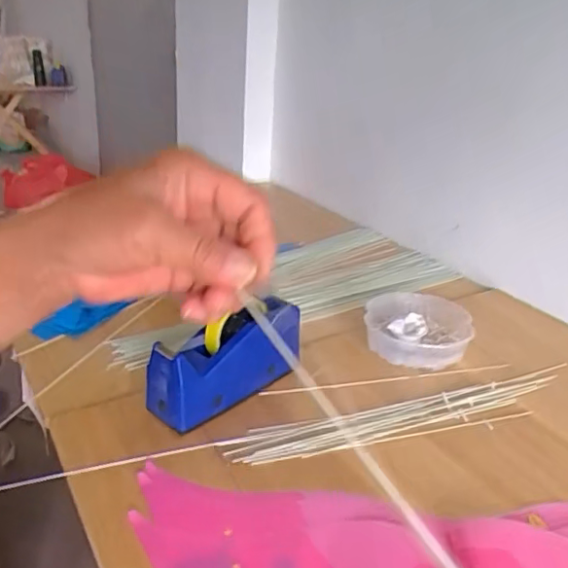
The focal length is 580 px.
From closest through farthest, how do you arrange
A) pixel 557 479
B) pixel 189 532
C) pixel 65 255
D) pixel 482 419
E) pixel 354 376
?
1. pixel 65 255
2. pixel 189 532
3. pixel 557 479
4. pixel 482 419
5. pixel 354 376

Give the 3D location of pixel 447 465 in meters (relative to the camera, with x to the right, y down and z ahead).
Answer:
(0.177, 0.196, 0.624)

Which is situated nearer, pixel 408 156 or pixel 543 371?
pixel 543 371

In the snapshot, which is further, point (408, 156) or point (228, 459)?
point (408, 156)

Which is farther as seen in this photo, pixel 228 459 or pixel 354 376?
pixel 354 376

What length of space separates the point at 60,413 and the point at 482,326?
2.004 feet

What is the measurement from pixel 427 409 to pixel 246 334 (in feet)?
0.788

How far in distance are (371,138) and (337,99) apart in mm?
189

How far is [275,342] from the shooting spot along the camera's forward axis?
740 mm

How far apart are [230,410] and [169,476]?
0.115 m

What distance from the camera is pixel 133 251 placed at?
0.855 feet

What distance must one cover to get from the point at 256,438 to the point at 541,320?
553mm

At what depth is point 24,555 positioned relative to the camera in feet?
3.666

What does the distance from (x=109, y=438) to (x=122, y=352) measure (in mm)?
173

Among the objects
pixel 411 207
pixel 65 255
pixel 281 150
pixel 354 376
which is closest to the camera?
pixel 65 255

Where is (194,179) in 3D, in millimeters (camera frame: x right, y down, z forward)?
(-44, -51, 281)

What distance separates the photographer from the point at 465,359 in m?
0.808

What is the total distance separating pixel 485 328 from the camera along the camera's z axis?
34.81 inches

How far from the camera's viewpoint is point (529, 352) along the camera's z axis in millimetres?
840

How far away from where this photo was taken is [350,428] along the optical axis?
0.666m

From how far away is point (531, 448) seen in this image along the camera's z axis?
26.02 inches

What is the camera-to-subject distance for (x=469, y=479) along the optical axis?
612 millimetres

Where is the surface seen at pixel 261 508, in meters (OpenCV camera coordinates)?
(-0.023, 0.222, 0.573)
